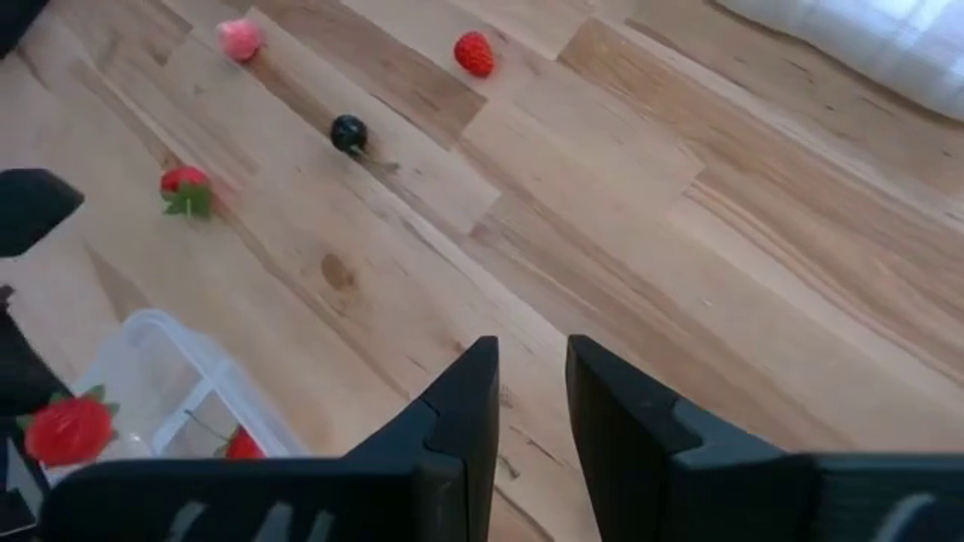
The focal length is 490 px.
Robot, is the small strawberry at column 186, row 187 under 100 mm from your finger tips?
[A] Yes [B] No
[B] No

